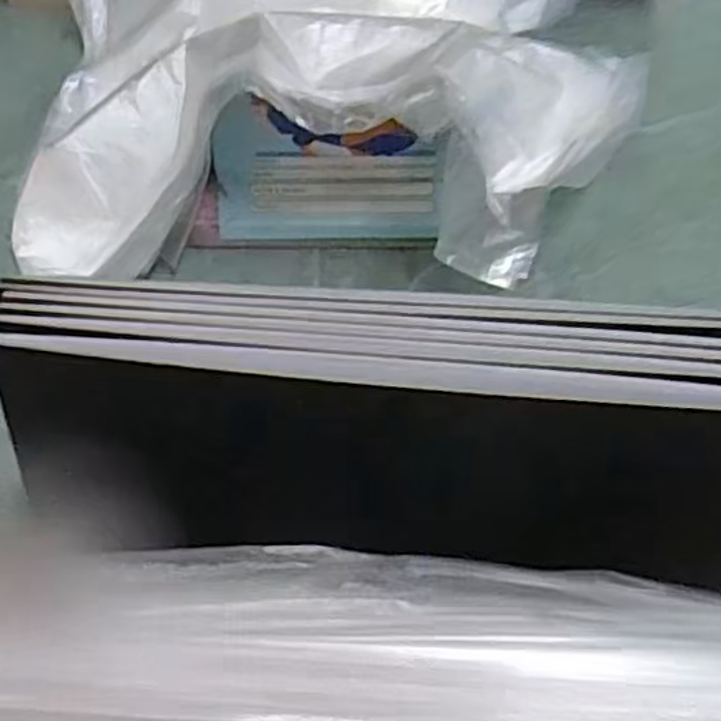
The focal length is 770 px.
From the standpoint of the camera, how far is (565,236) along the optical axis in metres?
0.49

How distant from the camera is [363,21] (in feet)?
1.25

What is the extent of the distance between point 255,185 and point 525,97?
156 mm

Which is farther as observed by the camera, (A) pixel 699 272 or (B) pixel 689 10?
(B) pixel 689 10

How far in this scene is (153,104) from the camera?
0.38 metres

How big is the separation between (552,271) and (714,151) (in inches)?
6.20

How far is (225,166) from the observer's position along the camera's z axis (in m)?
0.44

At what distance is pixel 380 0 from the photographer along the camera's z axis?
1.329ft

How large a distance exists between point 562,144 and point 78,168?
0.25 m

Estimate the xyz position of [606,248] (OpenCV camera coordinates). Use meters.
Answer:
(0.145, -0.067, 0.490)

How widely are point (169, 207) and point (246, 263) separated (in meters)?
0.07

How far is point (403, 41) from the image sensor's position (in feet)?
1.25

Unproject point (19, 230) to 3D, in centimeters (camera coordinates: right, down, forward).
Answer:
(-19.9, -7.6, 43.3)

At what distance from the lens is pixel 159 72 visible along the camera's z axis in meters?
0.37

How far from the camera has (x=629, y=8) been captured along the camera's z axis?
1.905 feet

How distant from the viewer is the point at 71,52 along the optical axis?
1.732 feet

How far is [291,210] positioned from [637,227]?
213 mm

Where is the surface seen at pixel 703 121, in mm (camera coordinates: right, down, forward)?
(226, -159, 557)

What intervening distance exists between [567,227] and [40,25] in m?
0.39
